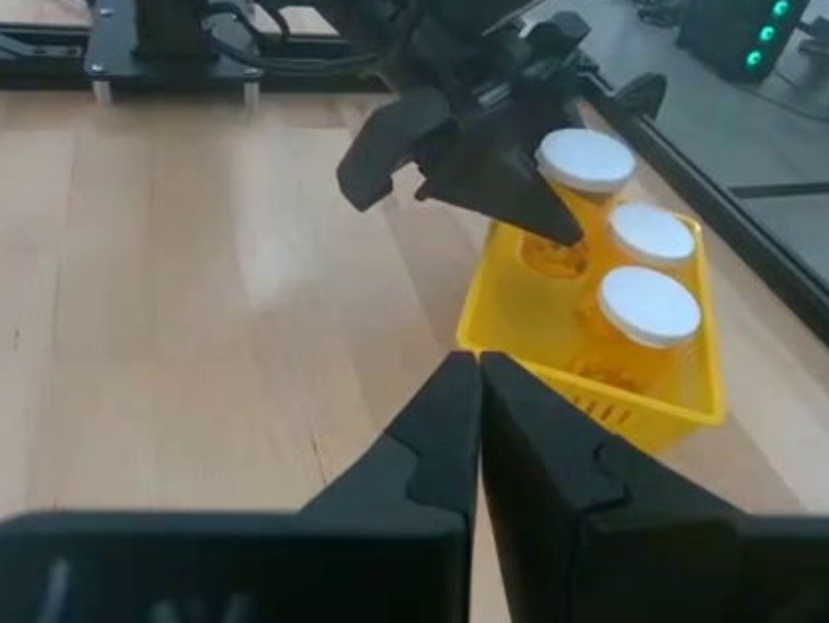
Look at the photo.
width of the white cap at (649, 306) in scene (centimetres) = 4.4
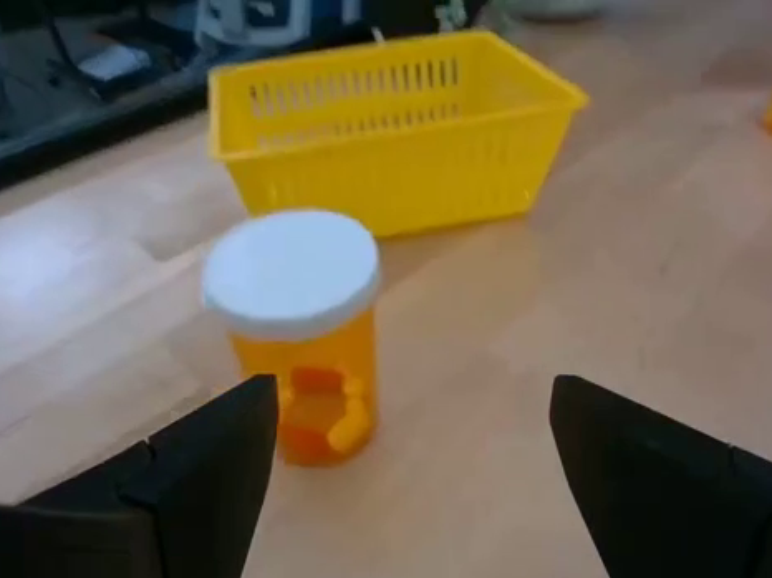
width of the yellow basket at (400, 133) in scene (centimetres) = 13.5
